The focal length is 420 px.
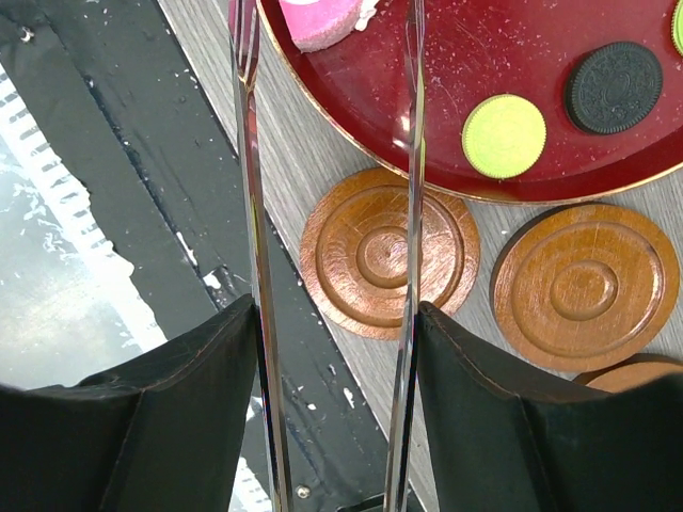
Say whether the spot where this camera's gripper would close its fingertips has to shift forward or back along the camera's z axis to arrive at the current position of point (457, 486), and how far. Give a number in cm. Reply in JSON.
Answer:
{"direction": "back", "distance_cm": 6.0}

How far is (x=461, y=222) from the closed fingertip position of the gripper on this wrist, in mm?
125

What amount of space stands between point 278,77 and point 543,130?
152 mm

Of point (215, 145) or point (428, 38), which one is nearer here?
point (428, 38)

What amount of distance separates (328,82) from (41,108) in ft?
0.574

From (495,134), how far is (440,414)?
0.569 ft

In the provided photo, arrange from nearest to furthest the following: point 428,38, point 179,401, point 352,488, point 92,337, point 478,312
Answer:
1. point 179,401
2. point 428,38
3. point 478,312
4. point 92,337
5. point 352,488

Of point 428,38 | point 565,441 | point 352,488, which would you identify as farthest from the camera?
point 352,488

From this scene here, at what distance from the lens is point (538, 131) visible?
22.7cm

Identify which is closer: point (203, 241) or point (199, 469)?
point (199, 469)

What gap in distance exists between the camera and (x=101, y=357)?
0.977 ft

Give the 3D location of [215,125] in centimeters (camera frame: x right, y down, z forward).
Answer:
(-7.7, -7.8, 24.9)

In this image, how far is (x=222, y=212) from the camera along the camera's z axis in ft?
0.866

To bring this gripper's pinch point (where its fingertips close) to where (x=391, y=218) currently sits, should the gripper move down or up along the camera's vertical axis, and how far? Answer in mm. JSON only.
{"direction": "up", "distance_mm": 40}

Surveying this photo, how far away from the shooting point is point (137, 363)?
8.6 cm

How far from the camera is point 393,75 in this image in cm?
23.1

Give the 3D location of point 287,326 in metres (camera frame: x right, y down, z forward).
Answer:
(-0.038, 0.048, 0.283)

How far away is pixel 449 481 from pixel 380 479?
247 millimetres

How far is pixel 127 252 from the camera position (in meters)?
0.273

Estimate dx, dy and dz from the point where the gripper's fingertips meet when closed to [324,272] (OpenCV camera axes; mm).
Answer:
(-9, -7, 111)

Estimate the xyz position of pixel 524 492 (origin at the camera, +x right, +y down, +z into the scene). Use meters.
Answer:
(0.028, 0.036, 0.063)

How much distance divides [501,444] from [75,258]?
29.5 cm

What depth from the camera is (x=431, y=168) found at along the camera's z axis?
0.240m

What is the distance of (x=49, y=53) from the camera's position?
240 mm

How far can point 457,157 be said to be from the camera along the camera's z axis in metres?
0.241

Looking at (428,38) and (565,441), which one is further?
(428,38)

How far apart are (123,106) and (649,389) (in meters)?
0.283
